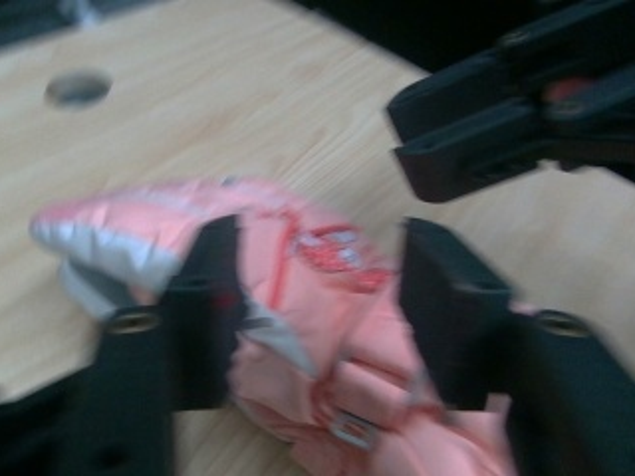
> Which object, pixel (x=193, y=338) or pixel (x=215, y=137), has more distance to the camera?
Pixel (x=215, y=137)
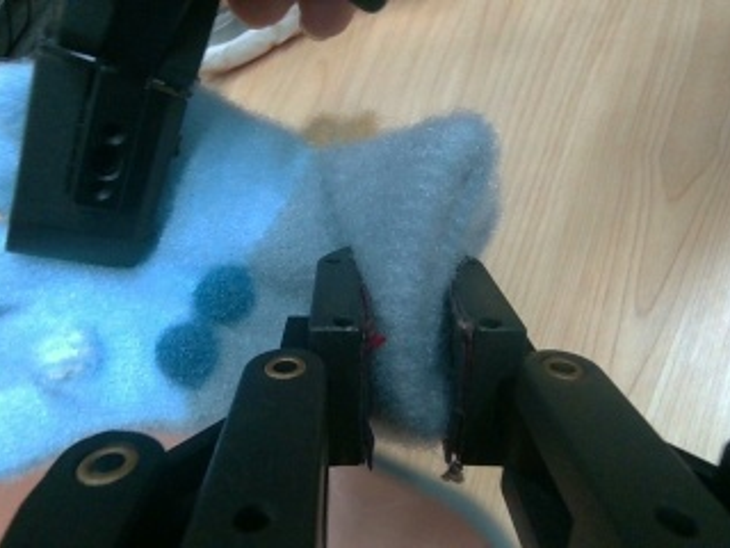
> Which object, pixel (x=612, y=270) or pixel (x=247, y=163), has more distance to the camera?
Pixel (x=612, y=270)
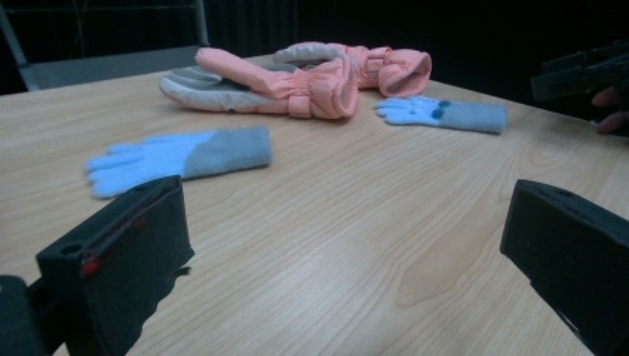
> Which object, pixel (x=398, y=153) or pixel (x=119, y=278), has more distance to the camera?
Pixel (x=398, y=153)
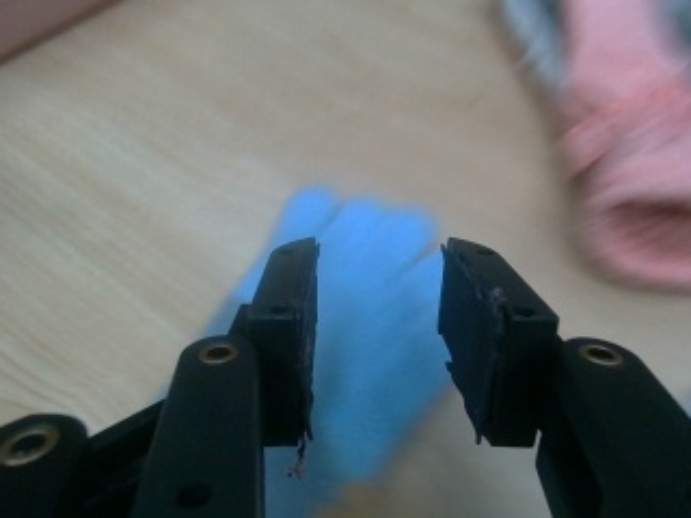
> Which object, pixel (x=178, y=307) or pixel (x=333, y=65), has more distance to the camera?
Pixel (x=333, y=65)
